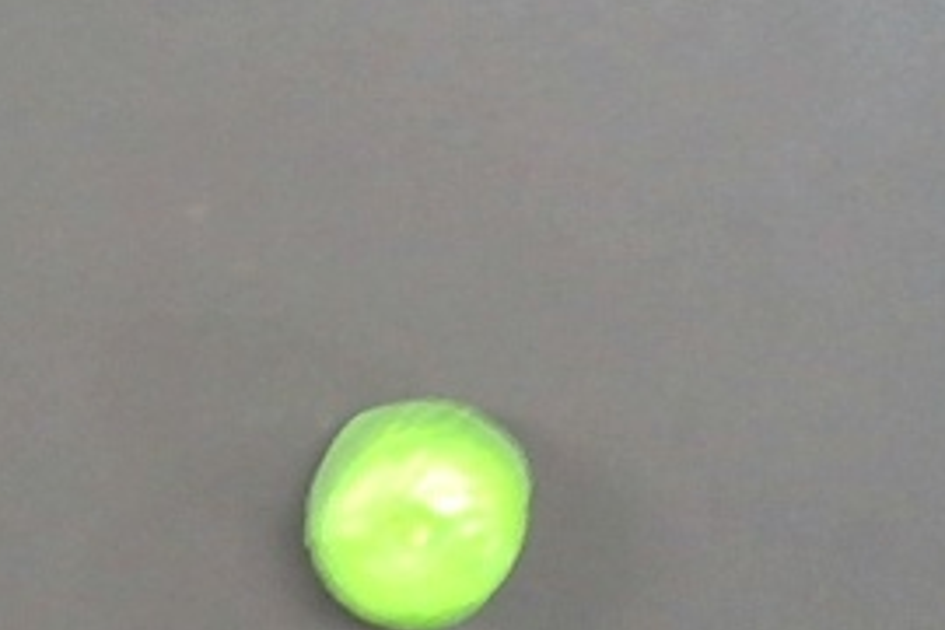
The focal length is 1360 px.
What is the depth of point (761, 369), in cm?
46.8
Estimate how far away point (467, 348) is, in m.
0.473
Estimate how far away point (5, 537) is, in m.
0.489
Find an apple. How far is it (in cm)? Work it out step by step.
Location: (418, 516)
Edge pixels: (365, 620), (471, 407)
Span in the image = √((471 − 365)² + (620 − 407)²) = 238 px
Actual span ≈ 7.4 cm
Depth = focal length × actual span ÷ span in the image = 1360 × 7.4 ÷ 238 = 42.3 cm
